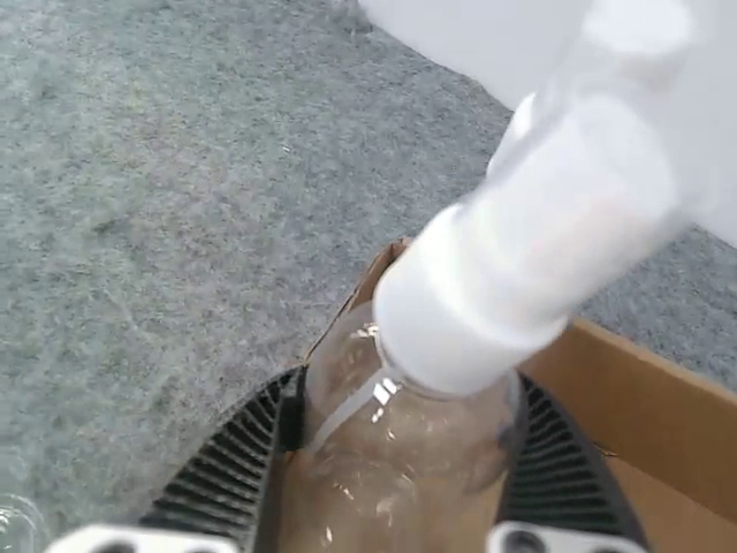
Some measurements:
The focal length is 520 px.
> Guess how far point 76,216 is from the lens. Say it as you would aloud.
Twenty-two centimetres.
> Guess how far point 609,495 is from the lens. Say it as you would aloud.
Eight centimetres.
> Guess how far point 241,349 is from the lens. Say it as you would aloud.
Twenty centimetres.
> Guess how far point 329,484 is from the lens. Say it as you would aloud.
Eleven centimetres.
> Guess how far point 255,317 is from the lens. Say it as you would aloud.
Twenty-one centimetres.
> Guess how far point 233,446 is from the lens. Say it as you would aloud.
Ten centimetres.
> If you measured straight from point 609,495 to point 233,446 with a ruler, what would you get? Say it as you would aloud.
Seven centimetres.
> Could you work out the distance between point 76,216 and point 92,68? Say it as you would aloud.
Eleven centimetres.
